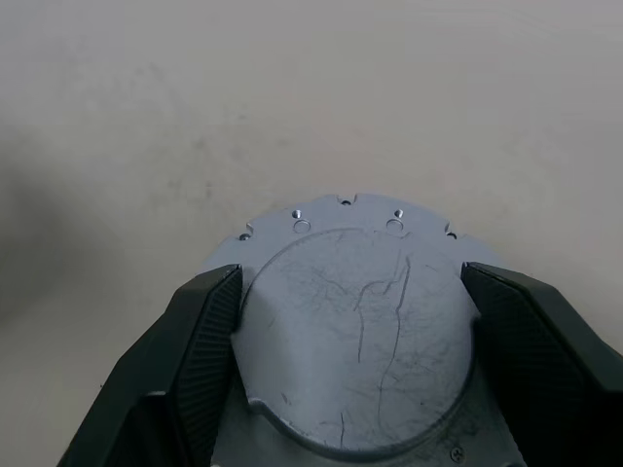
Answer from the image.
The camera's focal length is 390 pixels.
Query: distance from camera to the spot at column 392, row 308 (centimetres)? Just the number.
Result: 8.9
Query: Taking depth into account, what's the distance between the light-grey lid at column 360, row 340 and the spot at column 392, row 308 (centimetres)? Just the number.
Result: 1.1
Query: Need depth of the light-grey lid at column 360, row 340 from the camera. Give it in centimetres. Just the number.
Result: 8.5
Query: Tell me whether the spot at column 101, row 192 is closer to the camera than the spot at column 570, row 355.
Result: no
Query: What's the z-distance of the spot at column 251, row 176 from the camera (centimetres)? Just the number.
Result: 15.9
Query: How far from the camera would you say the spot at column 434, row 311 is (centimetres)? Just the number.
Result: 8.9
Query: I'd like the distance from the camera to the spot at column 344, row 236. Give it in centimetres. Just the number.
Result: 10.3
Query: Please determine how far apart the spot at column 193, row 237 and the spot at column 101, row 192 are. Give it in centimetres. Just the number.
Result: 4.4
